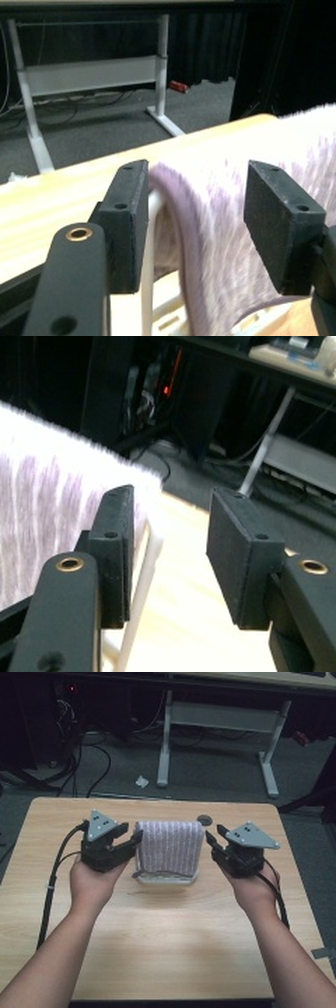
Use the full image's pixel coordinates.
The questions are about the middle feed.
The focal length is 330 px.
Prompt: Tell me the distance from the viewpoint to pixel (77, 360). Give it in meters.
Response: 1.30m

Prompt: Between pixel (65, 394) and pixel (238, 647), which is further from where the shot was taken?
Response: pixel (65, 394)

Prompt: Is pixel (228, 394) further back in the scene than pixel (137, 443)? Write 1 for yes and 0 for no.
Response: 0

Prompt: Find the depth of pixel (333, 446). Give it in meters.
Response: 1.78m

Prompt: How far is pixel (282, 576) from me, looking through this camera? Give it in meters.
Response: 0.07m

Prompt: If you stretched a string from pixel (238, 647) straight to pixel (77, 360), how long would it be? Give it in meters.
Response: 1.29m

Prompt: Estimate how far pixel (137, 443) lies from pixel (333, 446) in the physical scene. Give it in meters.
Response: 1.06m

